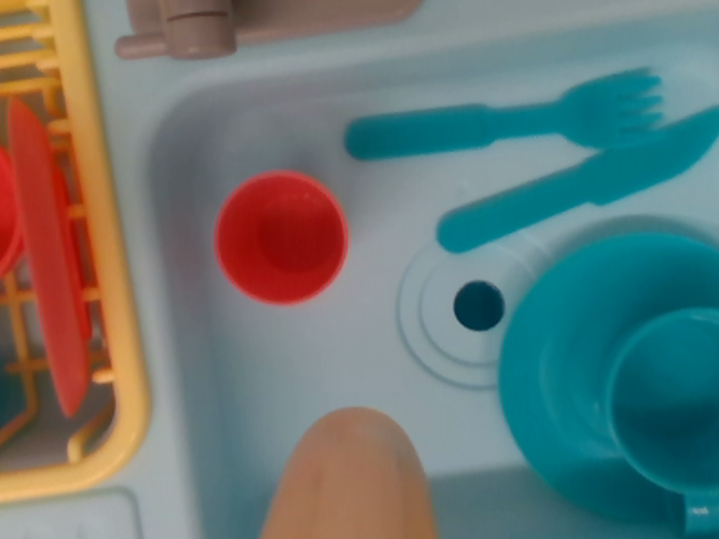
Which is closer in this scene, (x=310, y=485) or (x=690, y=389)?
(x=310, y=485)

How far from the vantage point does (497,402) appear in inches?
15.46

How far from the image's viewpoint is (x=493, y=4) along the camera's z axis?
32.0 cm

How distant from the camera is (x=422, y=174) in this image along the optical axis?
38.5 cm

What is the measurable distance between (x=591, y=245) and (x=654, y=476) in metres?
0.080

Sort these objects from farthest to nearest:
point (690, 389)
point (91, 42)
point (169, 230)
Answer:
point (690, 389) > point (169, 230) > point (91, 42)

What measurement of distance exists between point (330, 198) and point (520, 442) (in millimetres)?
117

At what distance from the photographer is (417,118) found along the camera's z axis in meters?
0.382

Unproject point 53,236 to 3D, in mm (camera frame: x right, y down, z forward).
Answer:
(-84, -9, 304)

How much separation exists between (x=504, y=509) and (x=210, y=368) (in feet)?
0.377

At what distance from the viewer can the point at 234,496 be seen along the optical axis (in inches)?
14.83

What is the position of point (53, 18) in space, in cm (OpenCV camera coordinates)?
(-8.8, -7.2, 31.7)

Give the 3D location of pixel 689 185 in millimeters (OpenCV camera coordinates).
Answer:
(113, -29, 383)

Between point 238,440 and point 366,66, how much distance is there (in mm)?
138

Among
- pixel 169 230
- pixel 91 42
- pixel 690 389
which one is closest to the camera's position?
pixel 91 42

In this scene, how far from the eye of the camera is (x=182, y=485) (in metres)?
0.334

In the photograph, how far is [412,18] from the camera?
32.0 cm

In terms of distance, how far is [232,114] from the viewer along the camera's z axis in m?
0.372

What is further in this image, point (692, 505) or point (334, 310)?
point (334, 310)

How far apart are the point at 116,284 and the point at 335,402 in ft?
0.336

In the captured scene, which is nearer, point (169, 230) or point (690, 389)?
point (169, 230)

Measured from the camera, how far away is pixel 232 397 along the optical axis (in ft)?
1.258

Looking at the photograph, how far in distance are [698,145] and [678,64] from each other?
0.029 m
